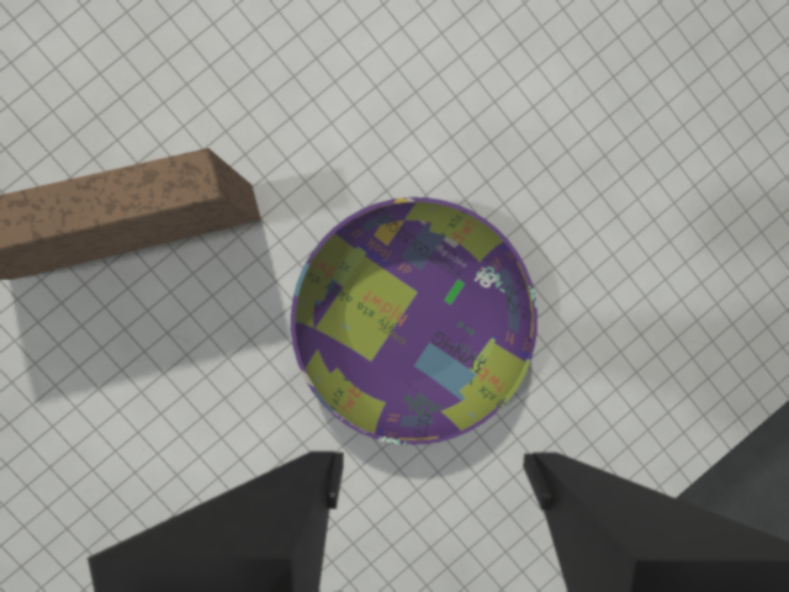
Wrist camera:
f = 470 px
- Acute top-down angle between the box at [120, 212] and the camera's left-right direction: 14°
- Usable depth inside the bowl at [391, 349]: 0.035 m
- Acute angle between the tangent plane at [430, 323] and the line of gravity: 90°
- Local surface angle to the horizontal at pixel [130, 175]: 0°
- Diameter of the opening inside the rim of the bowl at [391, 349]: 0.127 m
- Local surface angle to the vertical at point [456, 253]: 51°
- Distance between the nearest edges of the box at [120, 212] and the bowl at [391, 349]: 0.039 m
